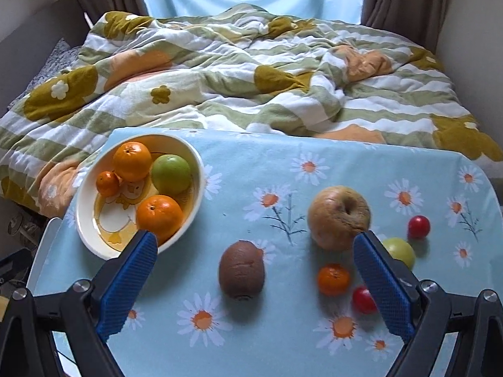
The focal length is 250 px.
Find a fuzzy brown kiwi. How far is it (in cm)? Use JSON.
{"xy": [241, 269], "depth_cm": 23.3}
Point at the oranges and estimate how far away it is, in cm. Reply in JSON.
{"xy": [160, 217], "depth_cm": 25.6}
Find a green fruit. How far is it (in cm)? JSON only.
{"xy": [401, 250], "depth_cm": 21.4}
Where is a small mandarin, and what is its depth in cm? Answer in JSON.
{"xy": [333, 278], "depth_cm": 22.5}
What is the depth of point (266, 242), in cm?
28.4
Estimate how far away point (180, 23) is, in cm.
108.8
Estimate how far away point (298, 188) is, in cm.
32.5
